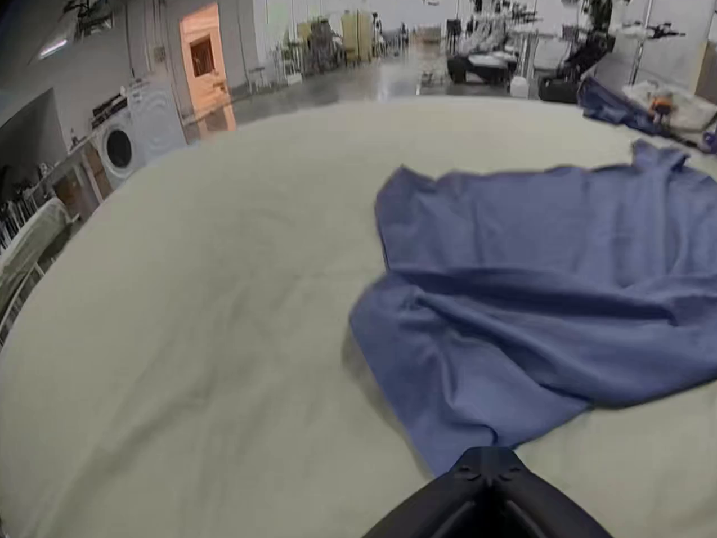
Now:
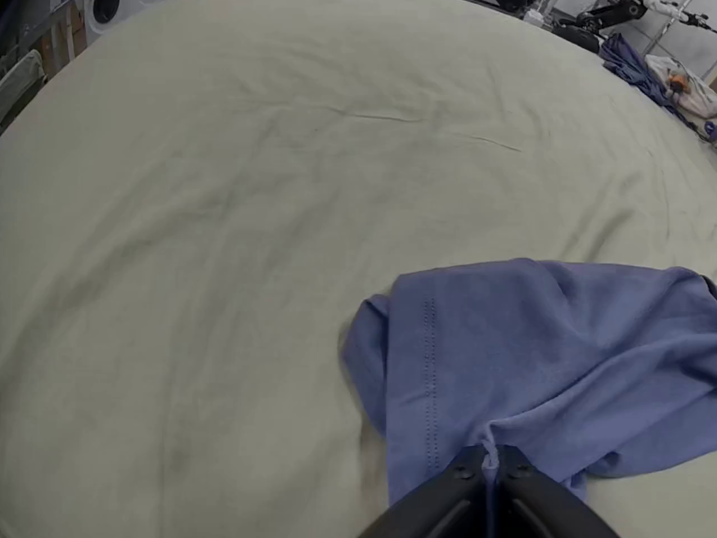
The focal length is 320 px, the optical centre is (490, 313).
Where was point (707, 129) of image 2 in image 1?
[707, 141]
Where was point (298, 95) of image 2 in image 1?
[263, 263]
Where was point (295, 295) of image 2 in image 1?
[264, 479]
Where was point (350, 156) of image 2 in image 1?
[305, 326]
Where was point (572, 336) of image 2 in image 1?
hidden
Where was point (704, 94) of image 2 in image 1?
[692, 105]
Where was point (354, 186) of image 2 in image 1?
[308, 361]
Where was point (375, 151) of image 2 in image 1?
[327, 315]
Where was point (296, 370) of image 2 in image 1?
out of view
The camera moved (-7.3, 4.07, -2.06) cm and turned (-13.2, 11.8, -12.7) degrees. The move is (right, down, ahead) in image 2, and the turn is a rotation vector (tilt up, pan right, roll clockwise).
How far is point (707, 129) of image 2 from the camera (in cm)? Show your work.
Match in image 1: (707, 141)
Lens distortion: too large to triangulate
Depth by eye ≈ 72.2 cm
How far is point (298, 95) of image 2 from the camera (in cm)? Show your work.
Match in image 1: (263, 263)
Lens distortion: too large to triangulate
Depth by eye ≈ 20.4 cm
